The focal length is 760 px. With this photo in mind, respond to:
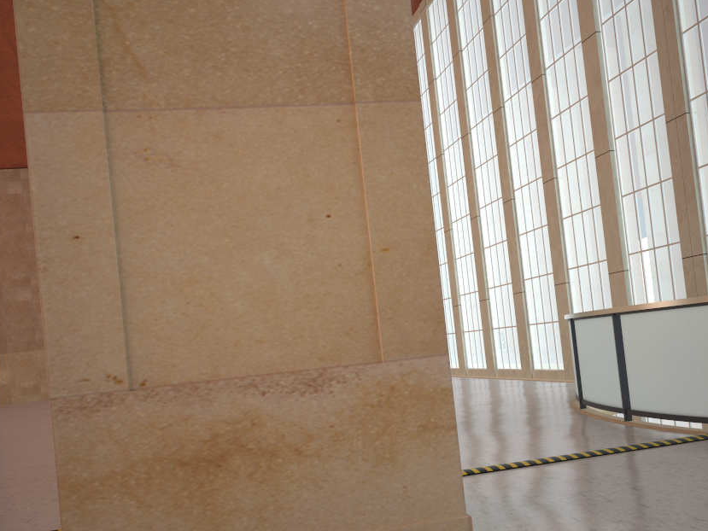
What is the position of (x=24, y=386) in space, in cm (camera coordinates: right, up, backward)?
(-2425, -888, -5492)

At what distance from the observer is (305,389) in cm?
572

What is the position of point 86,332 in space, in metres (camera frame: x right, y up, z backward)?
(-1.93, -0.48, -5.42)

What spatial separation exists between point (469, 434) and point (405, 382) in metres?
6.40

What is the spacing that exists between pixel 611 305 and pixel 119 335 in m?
19.7

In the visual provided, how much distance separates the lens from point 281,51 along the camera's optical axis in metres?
6.05

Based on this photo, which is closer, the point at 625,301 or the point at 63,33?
the point at 63,33

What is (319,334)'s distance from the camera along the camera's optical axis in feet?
19.1

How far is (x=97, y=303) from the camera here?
17.9 ft

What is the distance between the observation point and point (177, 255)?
5.66 meters

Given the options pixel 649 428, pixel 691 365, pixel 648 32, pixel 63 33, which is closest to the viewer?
pixel 63 33

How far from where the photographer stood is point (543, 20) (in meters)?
25.8

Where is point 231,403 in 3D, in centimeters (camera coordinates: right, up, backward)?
(-91, -103, -558)

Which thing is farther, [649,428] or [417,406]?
[649,428]

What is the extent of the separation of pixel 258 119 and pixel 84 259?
5.55 ft

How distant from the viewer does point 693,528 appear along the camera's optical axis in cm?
549

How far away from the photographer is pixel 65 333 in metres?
5.38

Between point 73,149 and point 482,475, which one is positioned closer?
point 73,149

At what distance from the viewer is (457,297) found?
1360 inches

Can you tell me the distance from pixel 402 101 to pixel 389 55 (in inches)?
15.1

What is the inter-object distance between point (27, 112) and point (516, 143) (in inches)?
958

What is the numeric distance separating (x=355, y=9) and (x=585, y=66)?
739 inches

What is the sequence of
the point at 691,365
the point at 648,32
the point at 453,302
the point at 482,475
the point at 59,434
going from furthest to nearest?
the point at 453,302 > the point at 648,32 > the point at 691,365 > the point at 482,475 > the point at 59,434
